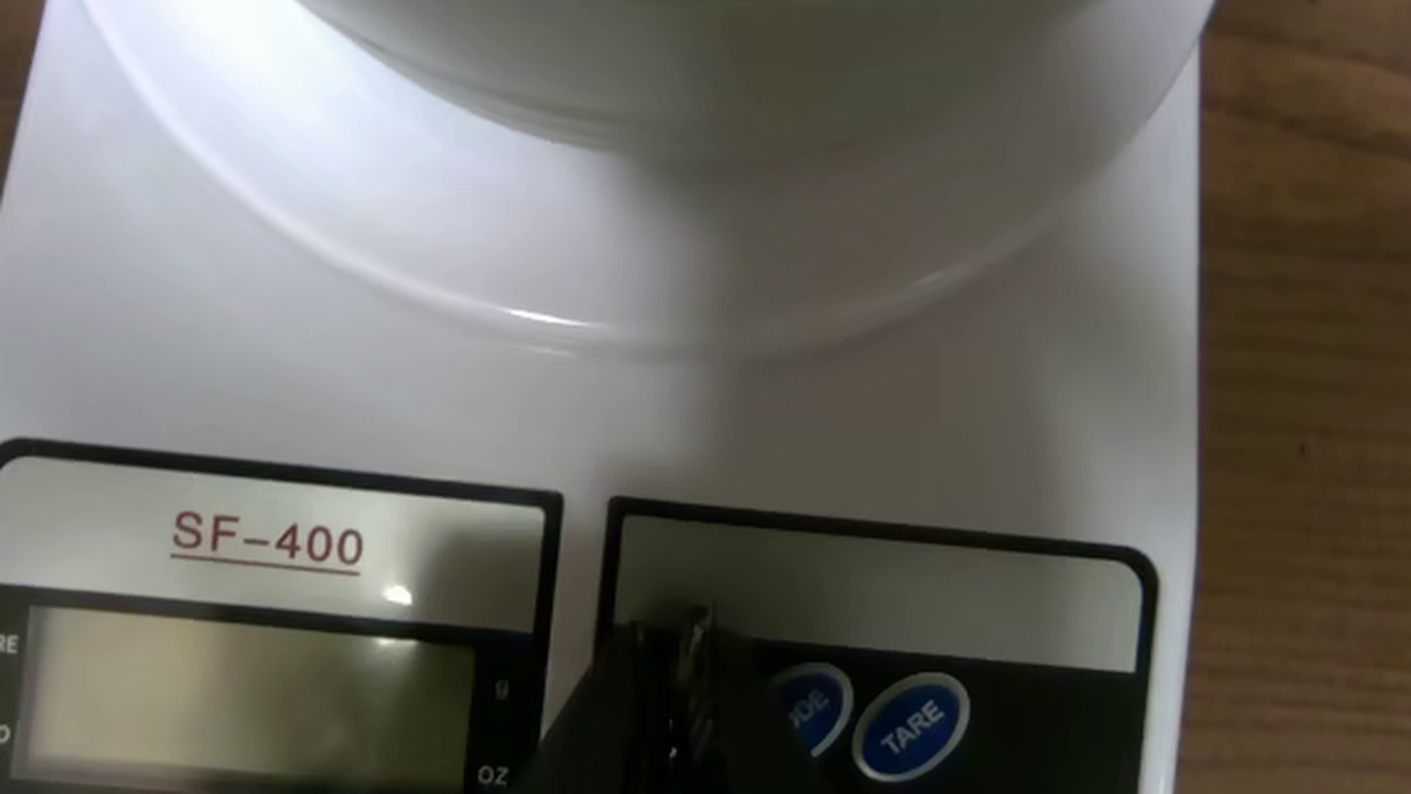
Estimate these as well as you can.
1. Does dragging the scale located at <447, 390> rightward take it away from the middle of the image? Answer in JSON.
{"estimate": "no"}
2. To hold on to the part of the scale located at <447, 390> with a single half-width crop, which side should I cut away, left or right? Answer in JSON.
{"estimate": "right"}
